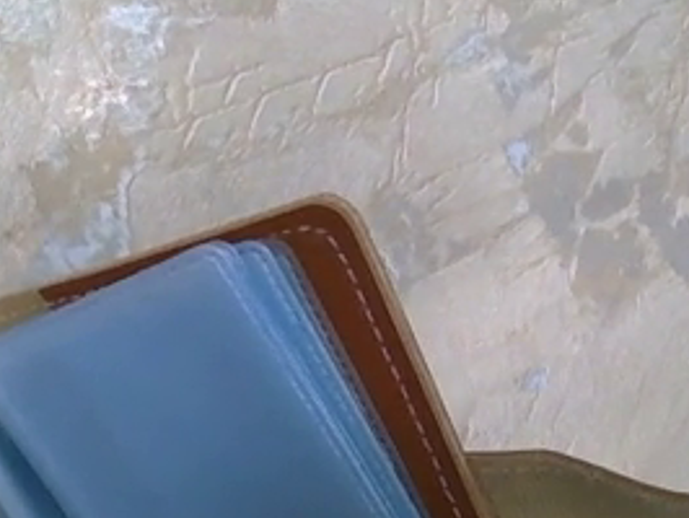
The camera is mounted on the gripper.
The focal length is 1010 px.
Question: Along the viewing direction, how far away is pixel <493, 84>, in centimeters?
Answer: 24.1 centimeters.

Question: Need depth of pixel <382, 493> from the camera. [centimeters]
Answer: 13.7 centimeters.

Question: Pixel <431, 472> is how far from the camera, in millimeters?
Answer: 133 millimeters.

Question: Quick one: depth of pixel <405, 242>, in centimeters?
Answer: 22.4 centimeters.

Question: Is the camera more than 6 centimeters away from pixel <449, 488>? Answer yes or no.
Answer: Yes.

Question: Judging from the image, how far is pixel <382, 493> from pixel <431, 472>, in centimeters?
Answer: 0.8 centimeters.

